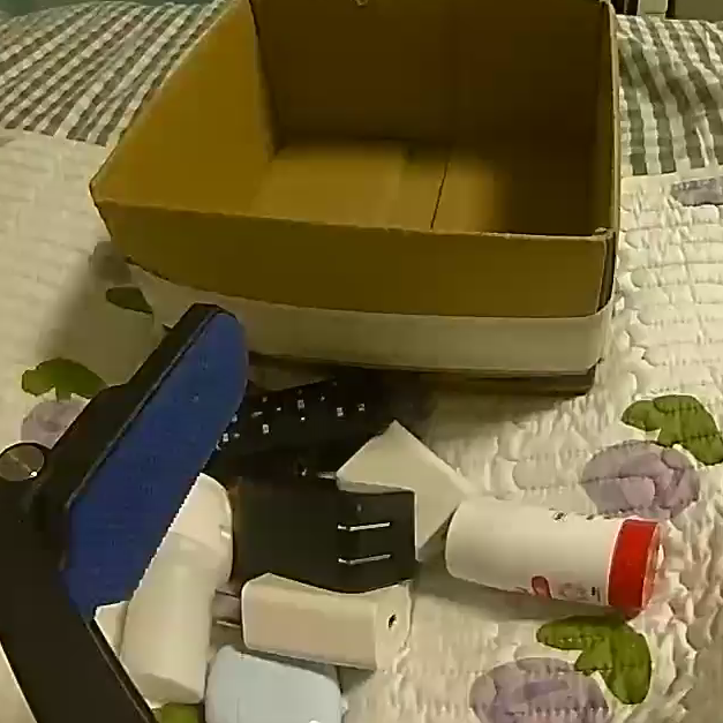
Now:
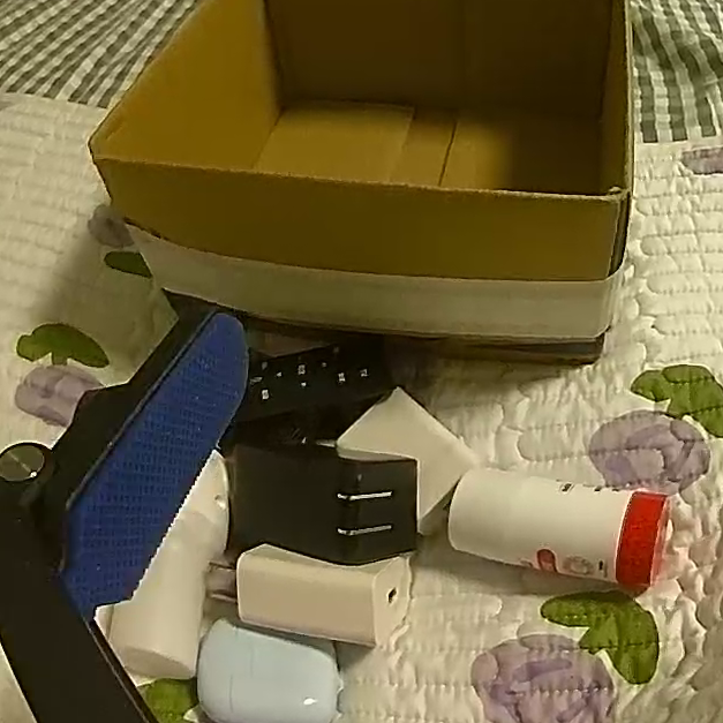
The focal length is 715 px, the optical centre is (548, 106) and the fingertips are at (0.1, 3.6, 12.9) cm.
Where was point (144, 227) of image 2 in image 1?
[145, 267]
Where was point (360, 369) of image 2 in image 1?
[358, 404]
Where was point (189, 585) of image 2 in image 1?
[196, 611]
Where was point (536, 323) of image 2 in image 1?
[528, 357]
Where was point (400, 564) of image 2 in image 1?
[400, 591]
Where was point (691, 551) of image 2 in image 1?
[682, 576]
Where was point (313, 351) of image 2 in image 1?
[311, 385]
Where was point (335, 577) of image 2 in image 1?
[336, 604]
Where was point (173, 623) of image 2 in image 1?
[181, 649]
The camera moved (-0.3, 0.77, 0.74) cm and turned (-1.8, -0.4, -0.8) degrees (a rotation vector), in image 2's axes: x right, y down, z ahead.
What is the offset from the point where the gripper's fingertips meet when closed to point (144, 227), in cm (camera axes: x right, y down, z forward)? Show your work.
Match in image 1: (145, 267)
Lens distortion: too large to triangulate
Depth by eye ~ 26.5 cm
Right of the camera ~ -17.1 cm
Down from the camera ~ 5.1 cm
From the fingertips = (right, down, depth) - fingertips = (-17.1, 5.1, 26.5) - (0.1, 3.6, 12.9) = (-17.2, 1.5, 13.6) cm
Between the fingers? no
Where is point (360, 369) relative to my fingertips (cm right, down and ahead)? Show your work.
Match in image 1: (358, 404)
Lens distortion: too large to triangulate
Depth by eye ~ 27.6 cm
Right of the camera ~ -7.8 cm
Down from the camera ~ 11.0 cm
From the fingertips = (right, down, depth) - fingertips = (-7.8, 11.0, 27.6) - (0.1, 3.6, 12.9) = (-7.9, 7.4, 14.7) cm
Between the fingers? no
